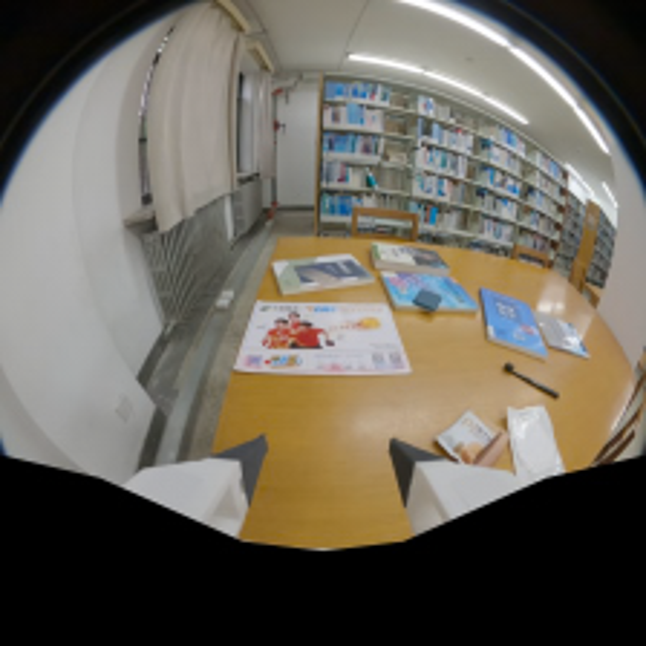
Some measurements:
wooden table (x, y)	(347, 434)
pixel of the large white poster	(321, 341)
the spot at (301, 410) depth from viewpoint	15 inches
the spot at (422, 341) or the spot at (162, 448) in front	The spot at (422, 341)
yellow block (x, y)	Yellow block not found
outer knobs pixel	Not found
